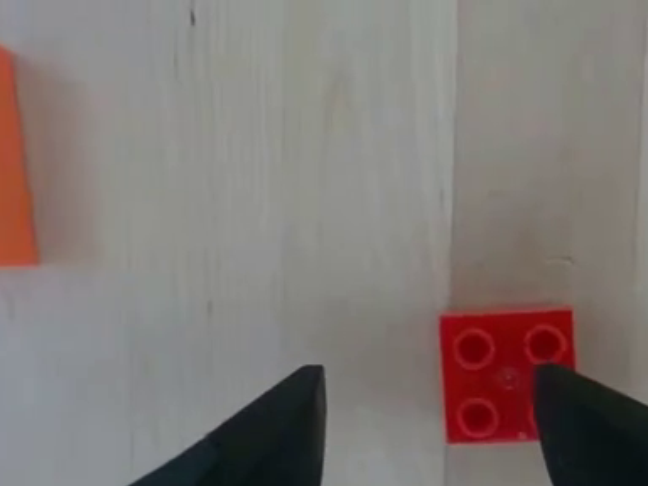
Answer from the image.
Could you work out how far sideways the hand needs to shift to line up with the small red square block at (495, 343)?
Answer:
Just about 1.6 cm right.
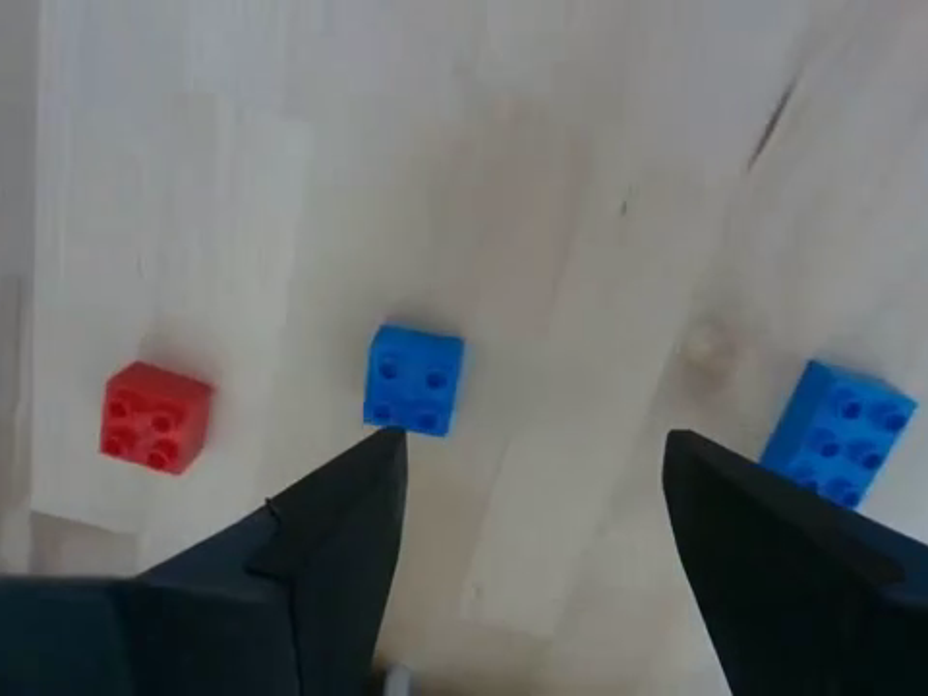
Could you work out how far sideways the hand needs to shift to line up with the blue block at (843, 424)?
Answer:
Just about 12.0 cm right.
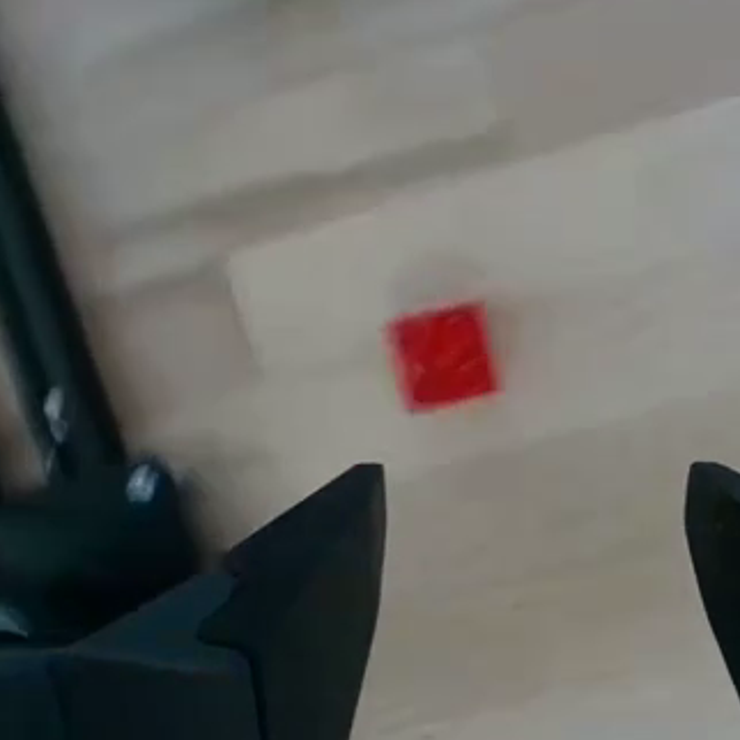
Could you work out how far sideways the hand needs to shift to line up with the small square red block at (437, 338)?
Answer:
Just about 1.7 cm left.
